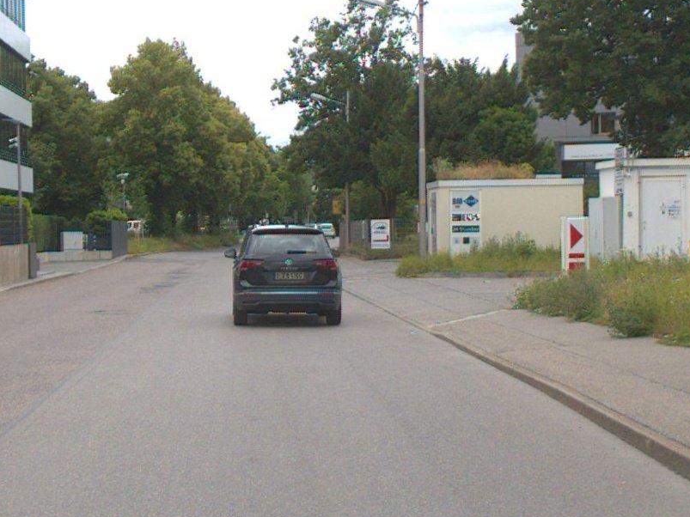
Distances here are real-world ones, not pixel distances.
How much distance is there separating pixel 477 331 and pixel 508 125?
43.8 meters

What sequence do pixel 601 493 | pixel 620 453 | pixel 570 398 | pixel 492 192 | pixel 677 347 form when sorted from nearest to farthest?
pixel 601 493
pixel 620 453
pixel 570 398
pixel 677 347
pixel 492 192

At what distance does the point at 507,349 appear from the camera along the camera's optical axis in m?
16.8

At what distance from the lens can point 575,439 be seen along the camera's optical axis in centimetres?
1021

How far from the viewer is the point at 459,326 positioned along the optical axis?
2133 centimetres

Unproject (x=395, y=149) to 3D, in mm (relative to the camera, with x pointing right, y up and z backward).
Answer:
(2349, 4863, -65084)

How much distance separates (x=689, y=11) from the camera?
50394mm

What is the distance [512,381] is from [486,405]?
187 cm

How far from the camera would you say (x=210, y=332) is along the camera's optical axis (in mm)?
21276

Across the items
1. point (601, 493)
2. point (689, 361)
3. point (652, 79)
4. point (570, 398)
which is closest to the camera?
point (601, 493)

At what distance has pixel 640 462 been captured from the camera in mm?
9357

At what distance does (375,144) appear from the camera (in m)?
65.7

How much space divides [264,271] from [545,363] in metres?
8.10

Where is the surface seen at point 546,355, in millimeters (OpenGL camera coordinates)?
(2240, -1023, -15653)

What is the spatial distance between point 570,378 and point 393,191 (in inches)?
2402

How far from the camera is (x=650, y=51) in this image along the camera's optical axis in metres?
50.0

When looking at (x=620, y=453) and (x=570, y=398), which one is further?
(x=570, y=398)

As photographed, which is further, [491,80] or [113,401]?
[491,80]

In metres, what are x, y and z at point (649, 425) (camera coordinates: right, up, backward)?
(2.19, -1.15, -10.21)

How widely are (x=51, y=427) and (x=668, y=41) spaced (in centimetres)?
4326

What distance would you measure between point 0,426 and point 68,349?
7.54 m

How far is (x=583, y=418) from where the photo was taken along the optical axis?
11281 millimetres

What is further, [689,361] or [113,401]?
[689,361]
